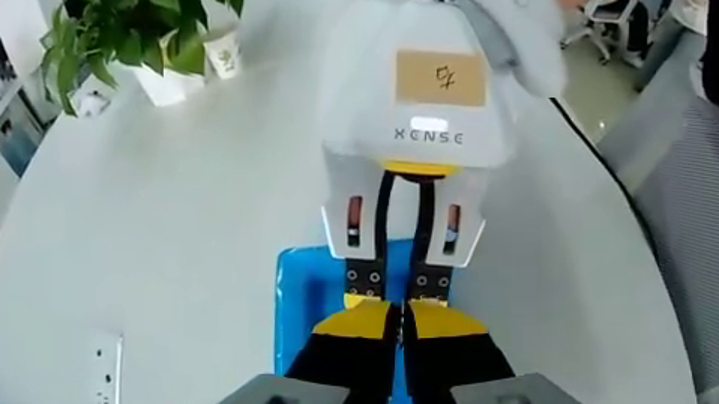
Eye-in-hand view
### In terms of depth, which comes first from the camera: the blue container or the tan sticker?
tan sticker

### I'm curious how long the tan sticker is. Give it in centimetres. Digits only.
2.5

